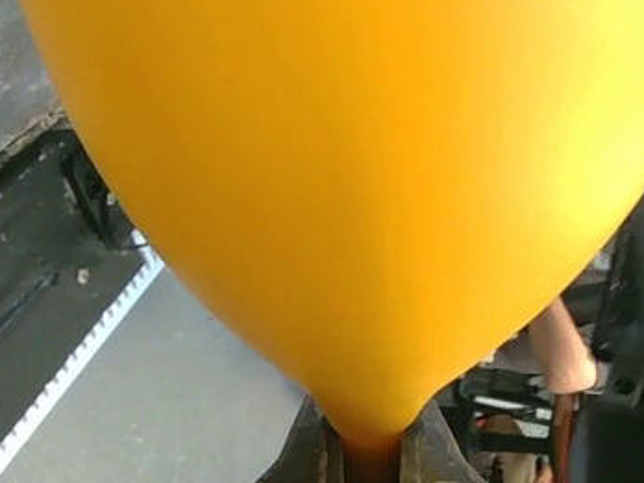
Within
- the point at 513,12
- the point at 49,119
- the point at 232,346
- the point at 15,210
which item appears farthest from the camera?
the point at 232,346

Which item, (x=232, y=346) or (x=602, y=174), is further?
(x=232, y=346)

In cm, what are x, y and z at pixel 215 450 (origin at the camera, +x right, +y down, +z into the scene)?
(-8.9, 17.8, 67.8)

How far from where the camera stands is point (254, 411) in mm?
746

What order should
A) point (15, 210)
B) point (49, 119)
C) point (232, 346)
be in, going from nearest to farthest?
1. point (15, 210)
2. point (49, 119)
3. point (232, 346)

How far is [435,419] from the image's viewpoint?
0.117 m

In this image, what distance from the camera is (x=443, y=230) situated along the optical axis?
85 millimetres

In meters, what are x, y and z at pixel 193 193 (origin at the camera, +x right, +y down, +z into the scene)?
(-0.014, -0.005, 0.089)

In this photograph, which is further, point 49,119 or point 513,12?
point 49,119

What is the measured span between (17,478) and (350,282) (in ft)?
1.461

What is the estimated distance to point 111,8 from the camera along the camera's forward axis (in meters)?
0.081

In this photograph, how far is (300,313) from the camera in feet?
0.307

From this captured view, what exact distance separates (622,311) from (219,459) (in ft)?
1.775

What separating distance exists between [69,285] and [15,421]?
0.295ft

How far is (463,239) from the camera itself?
86 mm

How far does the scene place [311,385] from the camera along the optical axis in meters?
0.102

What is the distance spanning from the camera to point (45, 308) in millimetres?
497

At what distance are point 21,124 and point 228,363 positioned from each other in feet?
0.962

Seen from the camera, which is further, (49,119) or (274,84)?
(49,119)

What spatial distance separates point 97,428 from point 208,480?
15.9cm

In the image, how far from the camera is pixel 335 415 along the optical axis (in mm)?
105

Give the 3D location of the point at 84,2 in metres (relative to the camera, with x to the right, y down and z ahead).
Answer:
(-0.023, -0.023, 0.083)
